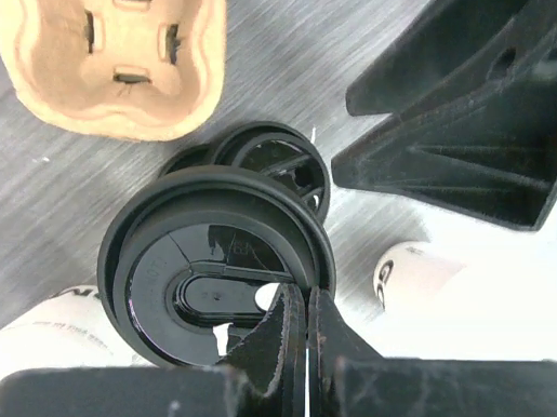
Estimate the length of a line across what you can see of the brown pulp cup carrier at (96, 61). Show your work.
Real size ≈ 10.3 cm
Endpoints: (3, 61), (224, 61)
Size in the image = 224 - 3 = 221 px
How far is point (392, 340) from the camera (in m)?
0.36
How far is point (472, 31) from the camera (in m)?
0.16
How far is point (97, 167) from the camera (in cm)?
27.9
